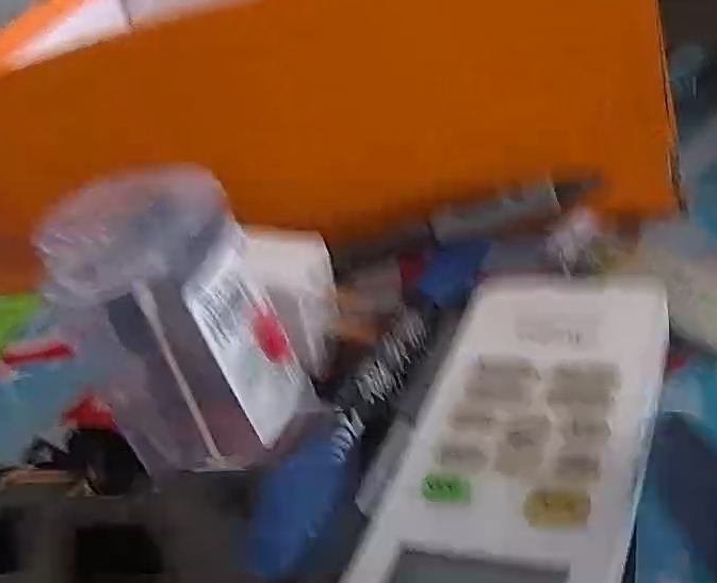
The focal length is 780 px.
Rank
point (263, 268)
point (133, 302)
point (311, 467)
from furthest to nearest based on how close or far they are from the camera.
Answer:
point (263, 268) > point (133, 302) > point (311, 467)

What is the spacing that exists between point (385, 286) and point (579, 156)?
0.254ft

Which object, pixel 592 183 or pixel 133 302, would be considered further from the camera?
pixel 592 183

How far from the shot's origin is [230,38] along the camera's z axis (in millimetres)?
245

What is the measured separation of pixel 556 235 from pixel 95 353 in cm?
14.6

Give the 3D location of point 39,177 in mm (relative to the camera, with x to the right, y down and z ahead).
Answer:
(-127, -43, 296)

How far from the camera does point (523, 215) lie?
24.7cm

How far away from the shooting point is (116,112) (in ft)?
0.88

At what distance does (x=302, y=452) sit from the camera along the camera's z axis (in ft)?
0.36

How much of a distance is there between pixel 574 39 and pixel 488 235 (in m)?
0.07

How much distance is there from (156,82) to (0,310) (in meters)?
0.09

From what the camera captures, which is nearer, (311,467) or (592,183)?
(311,467)

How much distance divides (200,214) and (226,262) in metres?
0.01

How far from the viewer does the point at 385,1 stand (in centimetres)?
22.8

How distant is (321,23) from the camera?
0.773ft

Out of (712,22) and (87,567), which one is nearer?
(87,567)

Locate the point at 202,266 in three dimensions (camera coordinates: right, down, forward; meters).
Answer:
(-0.034, -0.005, 0.171)

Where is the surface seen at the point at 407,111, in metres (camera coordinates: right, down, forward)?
(0.015, -0.057, 0.248)

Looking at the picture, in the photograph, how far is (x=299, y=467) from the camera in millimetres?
105

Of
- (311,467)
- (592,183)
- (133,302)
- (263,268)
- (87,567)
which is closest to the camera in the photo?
(87,567)

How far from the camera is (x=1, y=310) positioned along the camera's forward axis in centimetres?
25.5

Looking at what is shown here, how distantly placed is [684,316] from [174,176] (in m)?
0.14

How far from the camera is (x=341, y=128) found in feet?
0.84
